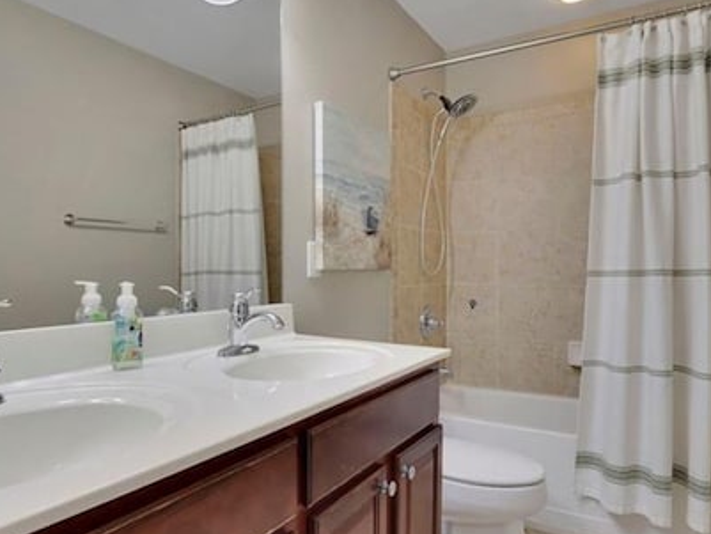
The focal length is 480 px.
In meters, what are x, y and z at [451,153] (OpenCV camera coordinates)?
(0.50, -0.61, 2.73)

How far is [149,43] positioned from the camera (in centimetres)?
117

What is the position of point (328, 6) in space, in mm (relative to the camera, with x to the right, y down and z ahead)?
(-106, -932, 1768)

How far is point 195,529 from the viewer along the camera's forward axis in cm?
58

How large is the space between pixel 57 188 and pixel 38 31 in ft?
1.05

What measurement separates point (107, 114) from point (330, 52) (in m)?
0.95

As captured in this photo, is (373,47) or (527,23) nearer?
(373,47)

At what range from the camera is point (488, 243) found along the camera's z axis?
2628 mm

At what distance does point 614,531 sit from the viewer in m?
1.97

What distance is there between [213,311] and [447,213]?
169 cm

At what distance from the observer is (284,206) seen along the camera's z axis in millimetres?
1589

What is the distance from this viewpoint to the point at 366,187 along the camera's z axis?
6.23ft

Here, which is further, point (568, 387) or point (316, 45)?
point (568, 387)

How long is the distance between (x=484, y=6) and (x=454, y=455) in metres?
1.94

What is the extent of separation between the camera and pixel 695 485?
1794 millimetres

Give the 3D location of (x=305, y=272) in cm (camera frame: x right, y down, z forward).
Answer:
(-18, 2, 164)

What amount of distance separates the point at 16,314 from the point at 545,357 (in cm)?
227

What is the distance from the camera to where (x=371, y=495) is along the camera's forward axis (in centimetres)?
97

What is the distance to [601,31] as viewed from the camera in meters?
2.02

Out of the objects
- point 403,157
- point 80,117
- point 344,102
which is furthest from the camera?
point 403,157

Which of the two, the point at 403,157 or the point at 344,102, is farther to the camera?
the point at 403,157

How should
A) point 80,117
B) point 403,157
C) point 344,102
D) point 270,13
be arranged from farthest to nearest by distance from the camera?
point 403,157, point 344,102, point 270,13, point 80,117

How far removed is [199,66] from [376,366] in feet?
3.02
